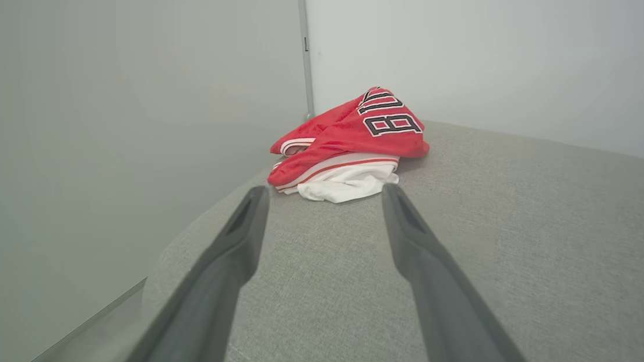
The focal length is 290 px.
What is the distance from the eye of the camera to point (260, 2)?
0.668 meters

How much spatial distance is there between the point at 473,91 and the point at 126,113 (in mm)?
724

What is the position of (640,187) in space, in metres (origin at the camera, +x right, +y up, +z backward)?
(0.379, -0.009, -0.299)

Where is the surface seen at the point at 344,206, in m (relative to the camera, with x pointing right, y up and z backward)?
(0.027, -0.029, -0.330)

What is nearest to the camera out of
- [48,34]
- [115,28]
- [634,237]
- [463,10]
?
[634,237]

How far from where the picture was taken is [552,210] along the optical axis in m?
0.281

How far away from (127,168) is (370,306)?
510mm

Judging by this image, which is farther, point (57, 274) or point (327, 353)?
point (57, 274)

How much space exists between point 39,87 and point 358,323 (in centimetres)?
52.3

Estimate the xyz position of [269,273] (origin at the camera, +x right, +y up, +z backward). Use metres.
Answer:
(-0.048, -0.087, -0.272)

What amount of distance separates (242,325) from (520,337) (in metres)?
0.213

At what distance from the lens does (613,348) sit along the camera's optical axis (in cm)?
17.6

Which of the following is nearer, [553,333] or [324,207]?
[553,333]

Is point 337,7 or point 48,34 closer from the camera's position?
point 48,34

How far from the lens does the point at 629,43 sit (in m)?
0.451

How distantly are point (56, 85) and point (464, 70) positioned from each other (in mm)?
769

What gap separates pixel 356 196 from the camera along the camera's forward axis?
1.091 feet

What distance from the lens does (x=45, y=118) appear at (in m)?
0.415

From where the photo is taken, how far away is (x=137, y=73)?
0.501 m

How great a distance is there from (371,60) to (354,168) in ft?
1.751

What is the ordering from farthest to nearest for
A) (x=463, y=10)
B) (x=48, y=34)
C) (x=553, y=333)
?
(x=463, y=10), (x=48, y=34), (x=553, y=333)

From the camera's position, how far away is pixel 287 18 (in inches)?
29.69

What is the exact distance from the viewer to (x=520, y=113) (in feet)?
2.003
